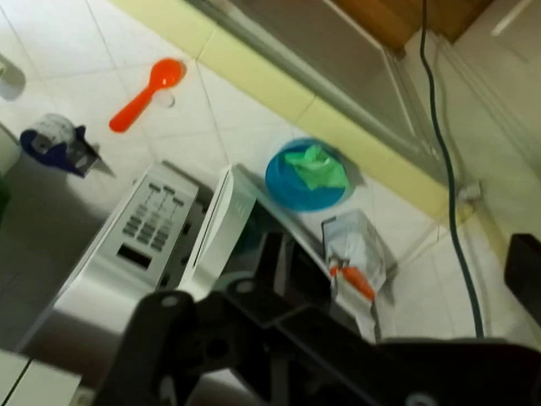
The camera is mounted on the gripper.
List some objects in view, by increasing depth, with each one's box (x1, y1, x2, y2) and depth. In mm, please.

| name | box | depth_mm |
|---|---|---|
| white microwave | [18, 164, 372, 387] | 527 |
| orange spoon | [109, 58, 184, 133] | 545 |
| green cloth | [284, 144, 349, 190] | 634 |
| blue plastic bowl | [265, 139, 346, 211] | 652 |

